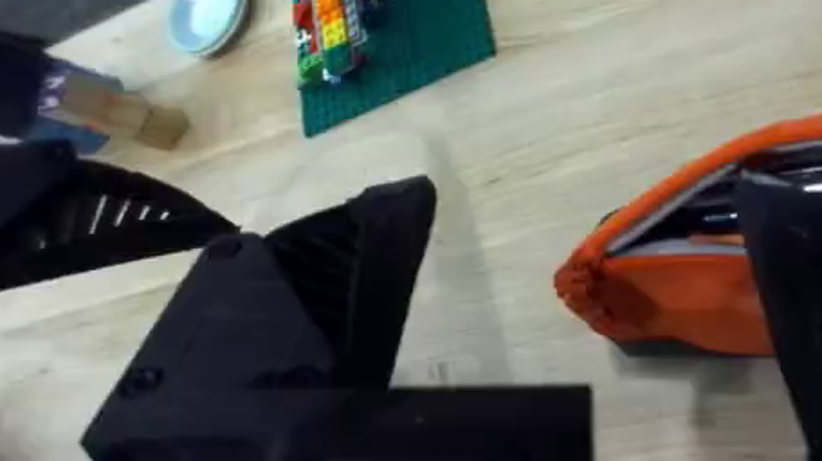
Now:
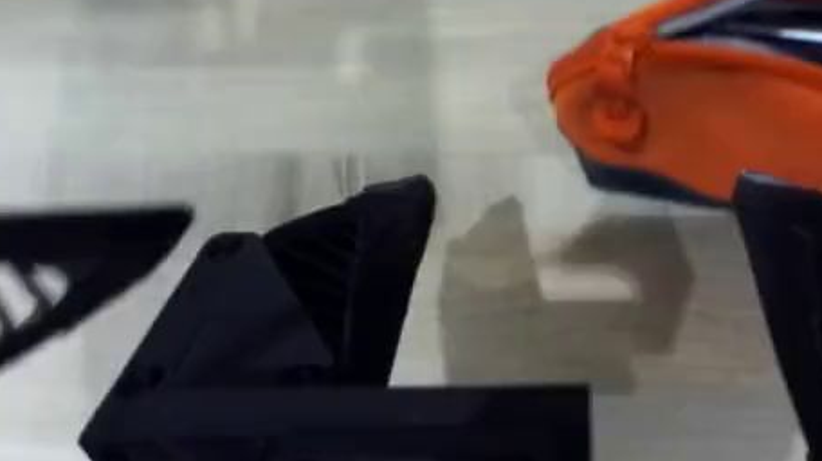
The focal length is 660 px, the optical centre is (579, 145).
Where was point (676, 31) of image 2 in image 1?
[621, 247]
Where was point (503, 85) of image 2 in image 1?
[543, 278]
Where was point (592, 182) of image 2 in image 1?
[629, 352]
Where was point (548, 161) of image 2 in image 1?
[591, 338]
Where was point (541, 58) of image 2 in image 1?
[568, 248]
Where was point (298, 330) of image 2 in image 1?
on the gripper
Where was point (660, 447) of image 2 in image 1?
out of view
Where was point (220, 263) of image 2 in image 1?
on the gripper
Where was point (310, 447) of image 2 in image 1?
on the gripper
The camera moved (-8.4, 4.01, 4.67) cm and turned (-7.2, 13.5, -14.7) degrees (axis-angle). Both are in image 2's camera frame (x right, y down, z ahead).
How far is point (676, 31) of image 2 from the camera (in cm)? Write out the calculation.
Same point in image 1: (621, 247)
Lens distortion: small
Without the rotation = (621, 247) rotated by (7.2, -13.5, 14.7) degrees = (449, 152)
Shift in x = 449 - 676 = -227 px
Pixels from centre = 449 - 579 = -130 px
Depth = (focal length * move right - pixels from centre * move ahead) / shift = (660 * (-8.4) - (-130) * 4.67) / (-227) = (-5544 - (-607.1)) / (-227) = -4936.9 / (-227) = 21.7 cm
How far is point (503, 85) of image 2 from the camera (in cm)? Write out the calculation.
Same point in image 1: (543, 278)
Lens distortion: small
Without the rotation = (543, 278) rotated by (7.2, -13.5, 14.7) degrees = (362, 164)
Shift in x = 362 - 503 = -141 px
Pixels from centre = 362 - 579 = -217 px
Depth = (focal length * move right - pixels from centre * move ahead) / shift = (660 * (-8.4) - (-217) * 4.67) / (-141) = (-5544 - (-1013.39)) / (-141) = -4530.61 / (-141) = 32.1 cm
